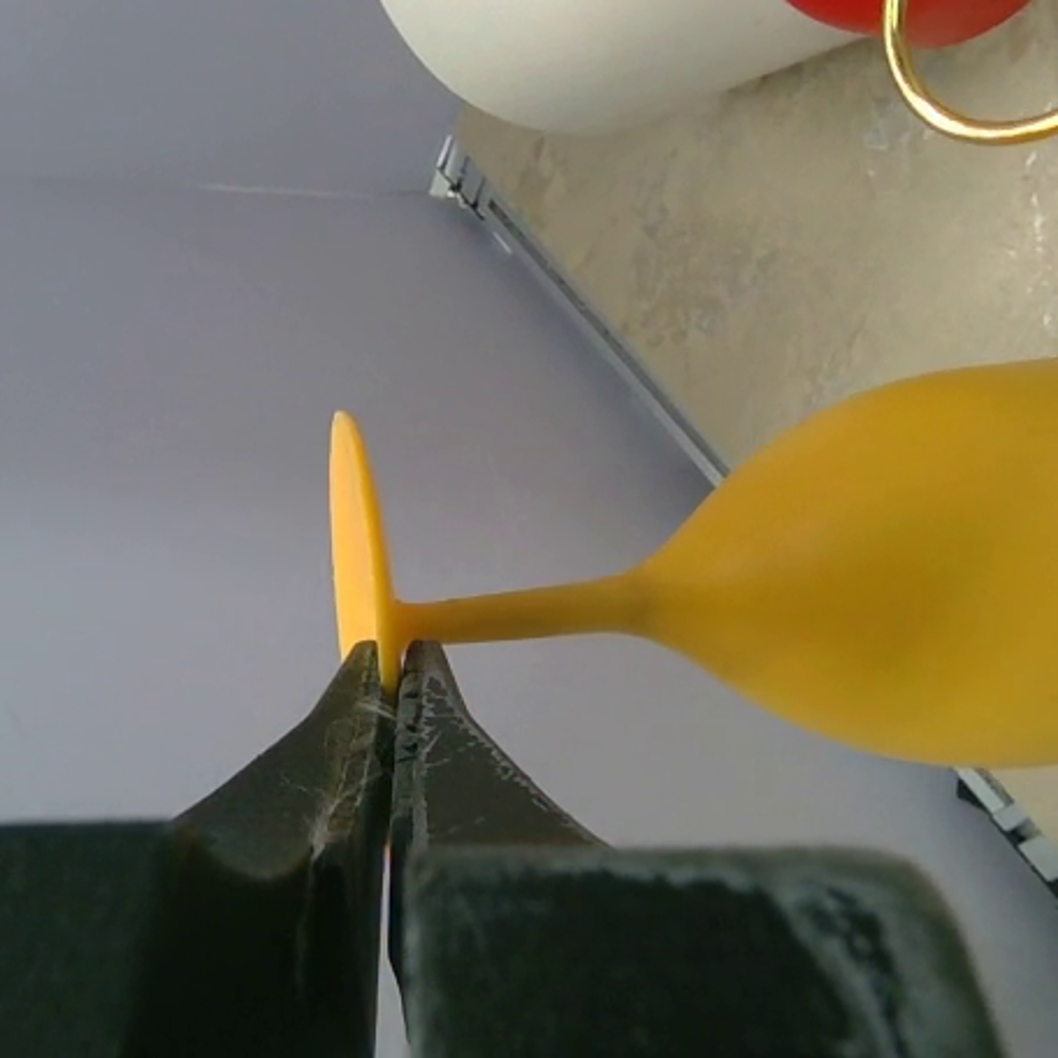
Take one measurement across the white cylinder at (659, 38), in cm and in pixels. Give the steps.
Real size ≈ 19.7 cm
Edges: (404, 38), (852, 38)
Size in pixels = 852 - 404 = 448 px
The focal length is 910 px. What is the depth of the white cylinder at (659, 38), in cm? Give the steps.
Distance from the camera = focal length * real size / size in pixels = 910 * 19.7 / 448 = 40.0 cm
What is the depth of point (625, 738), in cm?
48.4
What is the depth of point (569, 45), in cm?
37.9
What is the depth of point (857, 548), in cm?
15.0
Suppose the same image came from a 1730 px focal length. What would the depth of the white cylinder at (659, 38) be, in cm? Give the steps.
Distance from the camera = focal length * real size / size in pixels = 1730 * 19.7 / 448 = 76.1 cm
